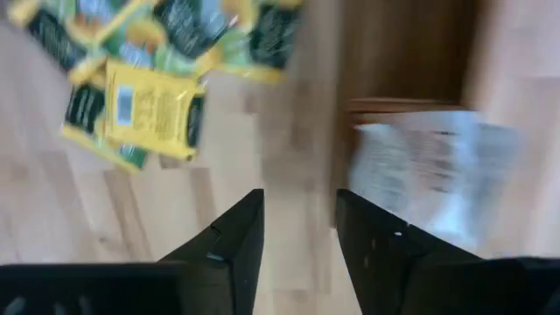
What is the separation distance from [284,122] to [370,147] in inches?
3.04

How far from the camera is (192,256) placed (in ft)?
0.20

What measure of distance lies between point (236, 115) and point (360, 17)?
112 millimetres

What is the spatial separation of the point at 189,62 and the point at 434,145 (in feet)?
0.56

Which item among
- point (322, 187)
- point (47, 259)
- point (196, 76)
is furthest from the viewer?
point (47, 259)

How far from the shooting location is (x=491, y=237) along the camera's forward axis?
23.5 cm

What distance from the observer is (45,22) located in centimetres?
20.7

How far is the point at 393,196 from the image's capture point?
0.17m

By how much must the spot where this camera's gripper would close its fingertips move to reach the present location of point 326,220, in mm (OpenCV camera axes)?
(31, 36, 137)

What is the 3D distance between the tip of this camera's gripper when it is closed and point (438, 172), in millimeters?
88

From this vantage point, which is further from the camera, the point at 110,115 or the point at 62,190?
the point at 62,190

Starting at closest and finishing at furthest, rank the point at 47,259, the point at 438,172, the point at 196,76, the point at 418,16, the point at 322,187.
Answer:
the point at 438,172
the point at 418,16
the point at 196,76
the point at 322,187
the point at 47,259

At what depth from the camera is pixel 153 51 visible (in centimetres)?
20.5

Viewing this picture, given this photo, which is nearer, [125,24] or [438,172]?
[438,172]

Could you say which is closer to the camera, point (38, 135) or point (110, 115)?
point (110, 115)

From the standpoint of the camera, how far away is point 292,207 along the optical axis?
0.805ft

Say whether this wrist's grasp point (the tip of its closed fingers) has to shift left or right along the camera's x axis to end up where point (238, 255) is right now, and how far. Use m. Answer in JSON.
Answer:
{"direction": "left", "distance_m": 0.019}

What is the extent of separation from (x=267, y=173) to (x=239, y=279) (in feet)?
0.57

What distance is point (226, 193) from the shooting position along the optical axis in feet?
0.81

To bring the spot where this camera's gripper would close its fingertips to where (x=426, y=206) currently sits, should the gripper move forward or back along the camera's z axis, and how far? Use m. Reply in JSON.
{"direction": "forward", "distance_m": 0.050}

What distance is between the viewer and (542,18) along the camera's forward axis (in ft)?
0.60

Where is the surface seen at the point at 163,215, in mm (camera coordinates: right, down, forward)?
(-106, 54, 261)

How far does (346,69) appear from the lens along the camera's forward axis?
8.00 inches

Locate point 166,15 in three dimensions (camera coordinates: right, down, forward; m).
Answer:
(-0.077, -0.098, 0.196)

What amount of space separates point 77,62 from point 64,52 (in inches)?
0.46

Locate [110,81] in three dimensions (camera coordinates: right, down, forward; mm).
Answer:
(-127, -57, 215)

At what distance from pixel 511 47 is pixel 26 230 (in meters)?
0.45
